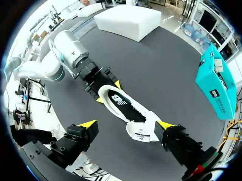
Of the pair the insole at pixel [121, 103] and point [144, 64], the one farther out is point [144, 64].
Of the pair point [70, 60] and point [155, 142], the one farther out is point [155, 142].
The distance of the insole at pixel [121, 103] from point [155, 142] is about 9.0 inches.
